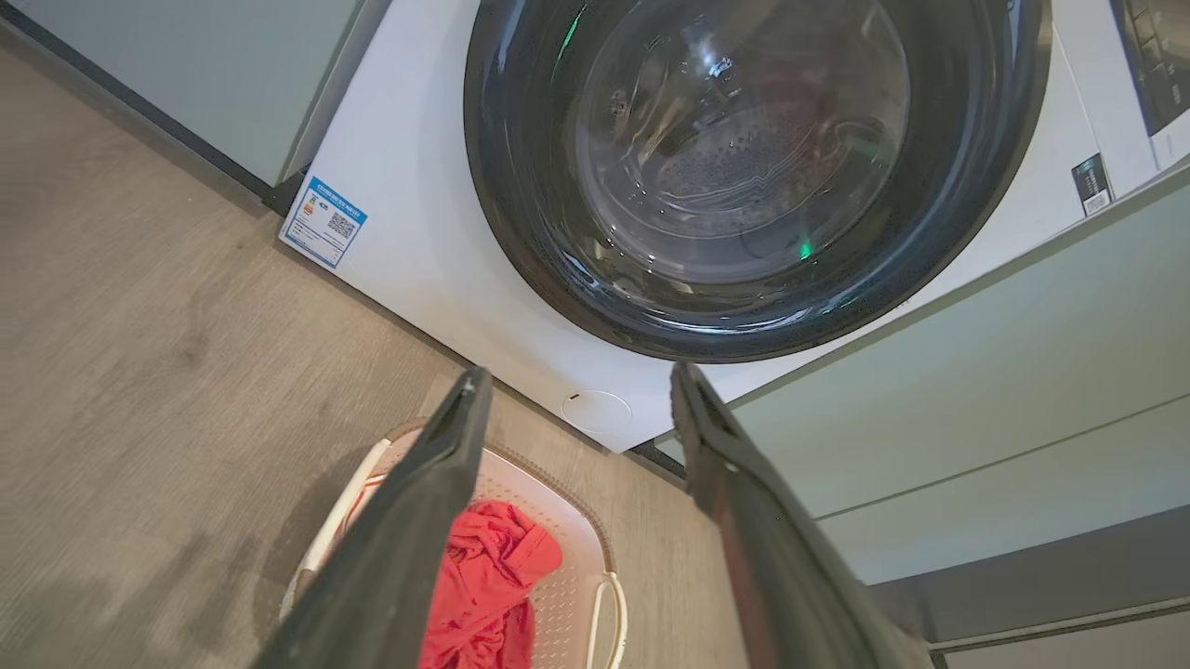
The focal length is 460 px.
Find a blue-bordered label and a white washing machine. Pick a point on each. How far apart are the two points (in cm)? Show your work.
Blue-bordered label: at (323, 226), depth: about 53.2 cm
White washing machine: at (634, 184), depth: about 47.2 cm
Difference in the image plane: about 36.1 cm
Depth difference = 53.2 - 47.2 = 6.0 cm
Straight-line distance = sqrt(difference in the image plane^2 + depth difference^2) = sqrt(36.1^2 + 6.0^2) = 36.6 cm
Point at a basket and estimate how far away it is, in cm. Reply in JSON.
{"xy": [568, 593], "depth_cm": 49.8}
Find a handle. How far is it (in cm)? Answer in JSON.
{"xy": [609, 577], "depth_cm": 48.0}
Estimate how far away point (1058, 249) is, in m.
0.464
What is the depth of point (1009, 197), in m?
0.420
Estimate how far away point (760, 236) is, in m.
0.491
